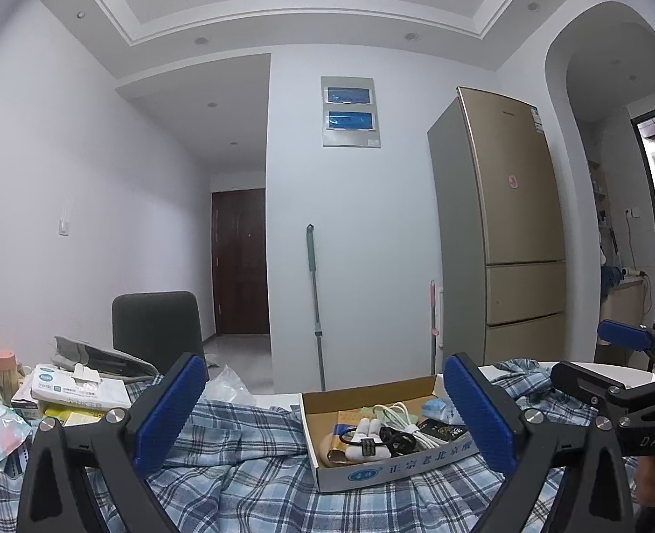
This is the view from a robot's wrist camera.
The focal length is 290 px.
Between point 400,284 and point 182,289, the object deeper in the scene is point 182,289.
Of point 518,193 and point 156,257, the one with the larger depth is point 156,257.
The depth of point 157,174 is two hundred thirty-seven centimetres.
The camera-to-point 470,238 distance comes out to one hundred sixteen centimetres.
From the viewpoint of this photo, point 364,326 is one hundred forty-eight centimetres away.
